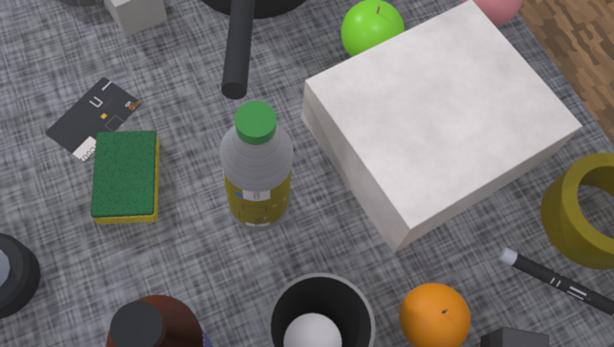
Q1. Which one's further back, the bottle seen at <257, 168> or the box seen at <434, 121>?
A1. the box

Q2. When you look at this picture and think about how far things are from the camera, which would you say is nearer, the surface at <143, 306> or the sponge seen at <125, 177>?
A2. the surface at <143, 306>

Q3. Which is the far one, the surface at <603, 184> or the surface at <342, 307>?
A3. the surface at <603, 184>

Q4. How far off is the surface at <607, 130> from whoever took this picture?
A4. 161.1 cm

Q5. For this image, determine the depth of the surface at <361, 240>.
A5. 56.9 cm

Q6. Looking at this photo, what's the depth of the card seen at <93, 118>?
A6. 60.4 cm

